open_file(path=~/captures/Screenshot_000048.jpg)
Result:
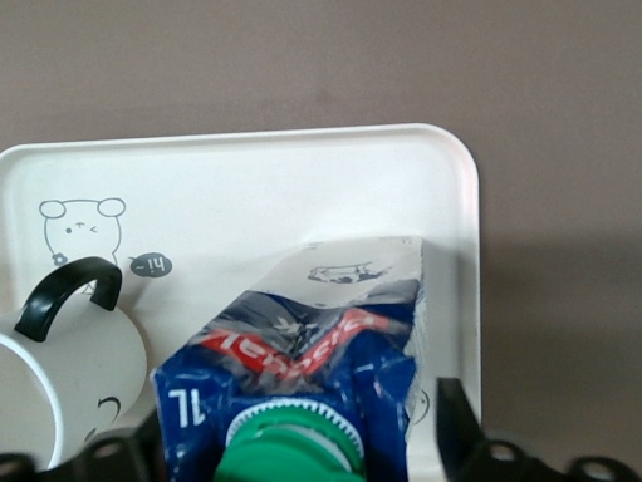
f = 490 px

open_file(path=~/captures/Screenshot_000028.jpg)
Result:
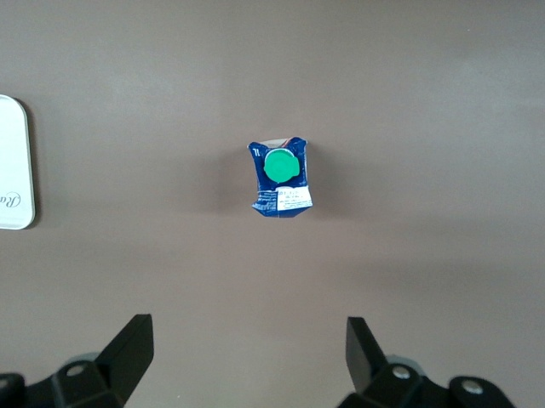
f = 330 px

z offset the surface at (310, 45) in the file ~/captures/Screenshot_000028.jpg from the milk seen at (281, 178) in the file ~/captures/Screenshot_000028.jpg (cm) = 15.8
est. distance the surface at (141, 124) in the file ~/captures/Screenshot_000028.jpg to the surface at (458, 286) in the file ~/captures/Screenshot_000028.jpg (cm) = 57.9
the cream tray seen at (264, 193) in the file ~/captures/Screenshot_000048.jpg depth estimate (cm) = 29.8
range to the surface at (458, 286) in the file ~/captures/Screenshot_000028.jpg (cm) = 54.3
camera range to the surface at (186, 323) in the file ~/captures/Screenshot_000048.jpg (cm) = 31.9
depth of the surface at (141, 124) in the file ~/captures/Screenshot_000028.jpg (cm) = 52.0
